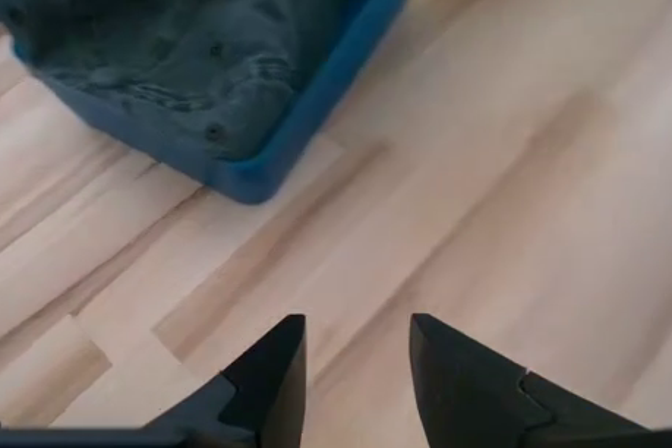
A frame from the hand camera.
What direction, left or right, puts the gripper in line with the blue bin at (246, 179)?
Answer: Hmm, left.
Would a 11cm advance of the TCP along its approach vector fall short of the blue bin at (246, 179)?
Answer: Yes.
